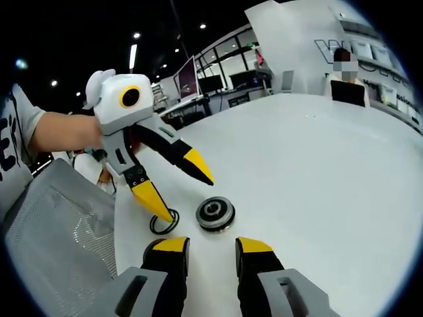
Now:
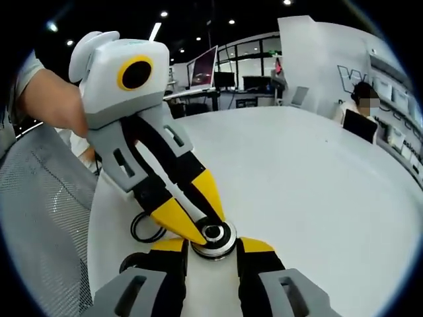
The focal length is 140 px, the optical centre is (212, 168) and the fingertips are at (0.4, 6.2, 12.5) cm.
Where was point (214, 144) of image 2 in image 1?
[211, 146]
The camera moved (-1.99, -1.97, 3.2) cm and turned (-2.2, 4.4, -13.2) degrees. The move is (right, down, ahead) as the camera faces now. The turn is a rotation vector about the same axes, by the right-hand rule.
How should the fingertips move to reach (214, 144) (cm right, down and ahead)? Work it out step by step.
In image 1: (211, 146)
Lens distortion: small
Without the rotation = (211, 146) rotated by (2.2, -4.4, 13.2) degrees = (206, 140)
Parallax in x = 206 - 214 = -8 px, too small to triangulate
Depth ≈ 31.5 cm
Right of the camera = (x - centre x) * depth / focal length = (214 - 212) * 31.5 / 140 = 0.5 cm
Down from the camera = (y - centre y) * depth / focal length = (144 - 168) * 31.5 / 140 = -5.4 cm
From the fingertips = (right, down, depth) - fingertips = (0.5, -5.4, 31.5) - (0.4, 6.2, 12.5) = (0.1, -11.6, 19.0) cm
Between the fingers? no
